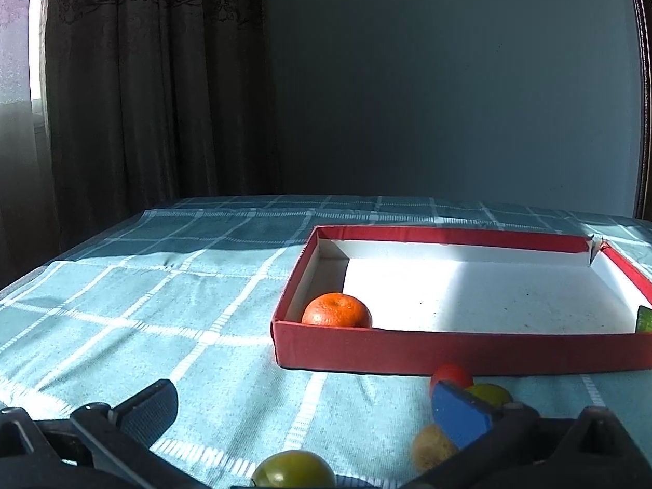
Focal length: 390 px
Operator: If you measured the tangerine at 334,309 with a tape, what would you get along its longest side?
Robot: From one end to the other, the tangerine at 334,309 is roughly 40 mm.
